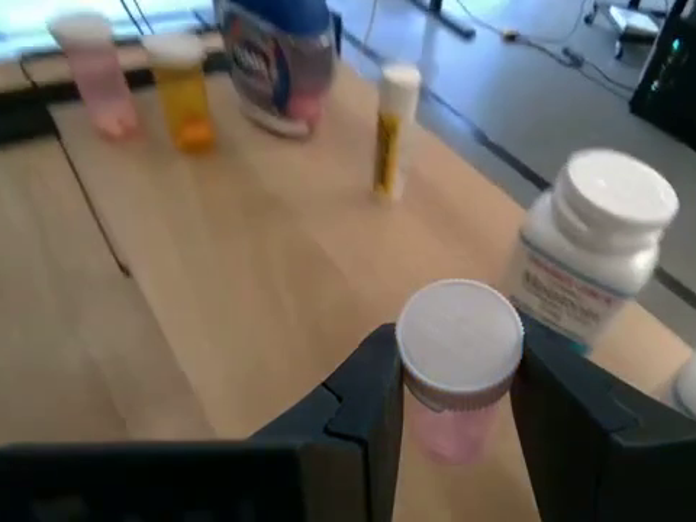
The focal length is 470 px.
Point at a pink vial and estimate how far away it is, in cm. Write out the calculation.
Location: (80, 29)
Endpoints: (78, 84), (120, 64)
Apparent size = √((120 - 78)² + (84 - 64)²) = 47 px
Physical size ≈ 2.3 cm
Distance = focal length · physical size / apparent size = 470 · 2.3 / 47 = 23.0 cm
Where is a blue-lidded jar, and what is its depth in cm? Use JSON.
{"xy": [277, 31], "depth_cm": 23.5}
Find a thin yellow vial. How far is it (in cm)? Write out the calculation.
Location: (174, 50)
Endpoints: (170, 34), (204, 151)
Apparent size = √((204 - 170)² + (151 - 34)²) = 122 px
Physical size ≈ 6.1 cm
Distance = focal length · physical size / apparent size = 470 · 6.1 / 122 = 23.5 cm
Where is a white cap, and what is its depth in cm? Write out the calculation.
Location: (460, 328)
Endpoints: (459, 280), (459, 409)
Apparent size = 409 - 280 = 129 px
Physical size ≈ 2.7 cm
Distance = focal length · physical size / apparent size = 470 · 2.7 / 129 = 9.8 cm
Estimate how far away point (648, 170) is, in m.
0.166
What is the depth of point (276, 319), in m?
0.203
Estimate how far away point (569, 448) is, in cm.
6.9
